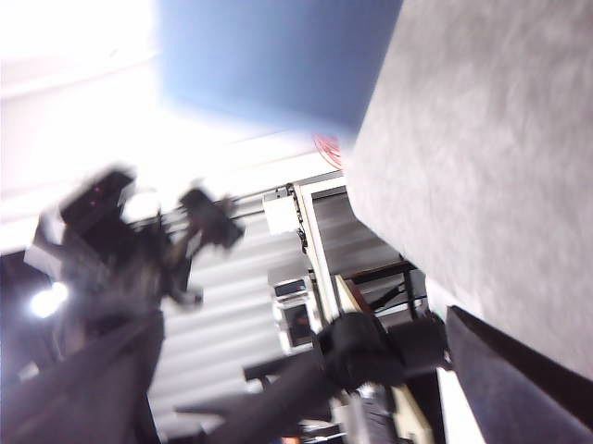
I'd like the distance from the camera to point (x=267, y=168). Report lengths in cm. Digits only.
=> 210.0
Checking: how far is point (x=400, y=229) from my camera right now in cm? Digits only.
=> 54.9
How far does point (x=44, y=414) lie from the point of view of this shot in cm? Digits only.
=> 7.2
I need to know: is point (x=295, y=174) nearer the camera than point (x=81, y=429) is?
=> nope
Which of point (x=580, y=51) or point (x=202, y=211) is the shorter distance from the camera?
=> point (x=580, y=51)
How far is it from point (x=295, y=174) over to point (x=267, y=168) in cm? Digits only.
=> 14.4
how far point (x=44, y=414) from point (x=202, y=211)
Report lengths in cm. Digits only.
=> 26.7
